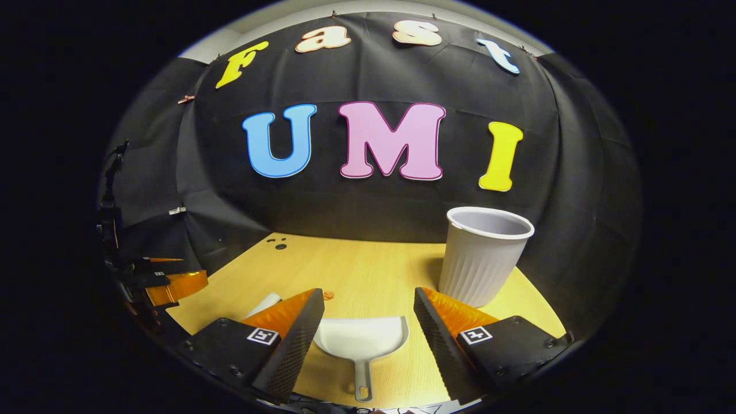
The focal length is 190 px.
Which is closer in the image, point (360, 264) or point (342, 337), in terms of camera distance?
point (342, 337)

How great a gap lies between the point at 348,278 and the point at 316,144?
51.4 cm

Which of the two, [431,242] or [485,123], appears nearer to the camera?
[485,123]

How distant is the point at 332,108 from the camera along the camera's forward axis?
0.52 metres

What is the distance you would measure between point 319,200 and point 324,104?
1.328 feet

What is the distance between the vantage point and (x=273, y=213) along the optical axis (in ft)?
2.39

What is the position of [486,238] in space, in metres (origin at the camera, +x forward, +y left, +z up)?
(0.281, -0.212, -0.056)

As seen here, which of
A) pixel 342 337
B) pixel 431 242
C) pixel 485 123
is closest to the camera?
pixel 342 337

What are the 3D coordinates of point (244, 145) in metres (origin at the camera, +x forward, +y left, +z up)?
(0.580, 0.511, 0.306)

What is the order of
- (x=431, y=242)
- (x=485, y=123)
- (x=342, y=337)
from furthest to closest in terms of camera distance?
(x=431, y=242), (x=485, y=123), (x=342, y=337)

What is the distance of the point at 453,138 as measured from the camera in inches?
20.36

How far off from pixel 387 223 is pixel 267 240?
1.845 feet

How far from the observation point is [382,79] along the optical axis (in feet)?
1.53

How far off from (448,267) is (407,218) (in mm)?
309

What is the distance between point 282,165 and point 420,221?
22.52 inches

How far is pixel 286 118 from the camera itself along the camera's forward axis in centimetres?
53.6

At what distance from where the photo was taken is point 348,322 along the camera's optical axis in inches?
13.58

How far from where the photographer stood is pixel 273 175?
62.9cm

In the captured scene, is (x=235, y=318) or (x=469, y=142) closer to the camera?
(x=235, y=318)

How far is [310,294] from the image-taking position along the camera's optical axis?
128mm

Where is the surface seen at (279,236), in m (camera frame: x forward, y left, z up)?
(0.804, 0.435, -0.136)

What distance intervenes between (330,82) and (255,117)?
325 millimetres

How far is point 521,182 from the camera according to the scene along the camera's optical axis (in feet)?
1.71
